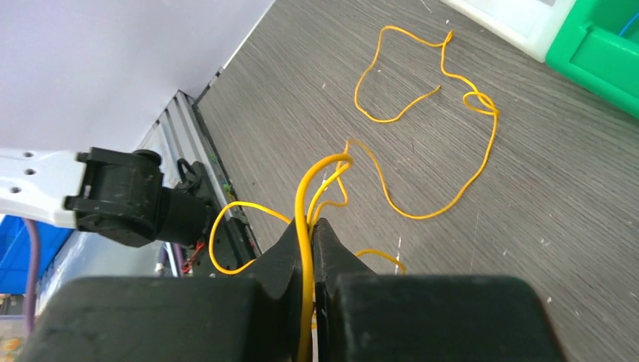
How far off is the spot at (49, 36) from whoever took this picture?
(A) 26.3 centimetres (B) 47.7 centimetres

(B) 47.7 centimetres

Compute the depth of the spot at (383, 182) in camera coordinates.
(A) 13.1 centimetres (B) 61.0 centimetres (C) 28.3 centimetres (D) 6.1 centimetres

(C) 28.3 centimetres

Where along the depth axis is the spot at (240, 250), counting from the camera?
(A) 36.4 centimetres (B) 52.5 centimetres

(A) 36.4 centimetres

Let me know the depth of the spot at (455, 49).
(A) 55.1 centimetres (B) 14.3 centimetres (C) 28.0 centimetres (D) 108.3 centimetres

(C) 28.0 centimetres

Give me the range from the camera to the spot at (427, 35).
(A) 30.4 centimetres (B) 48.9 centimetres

(A) 30.4 centimetres

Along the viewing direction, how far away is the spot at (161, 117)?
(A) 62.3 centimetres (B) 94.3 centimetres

(A) 62.3 centimetres

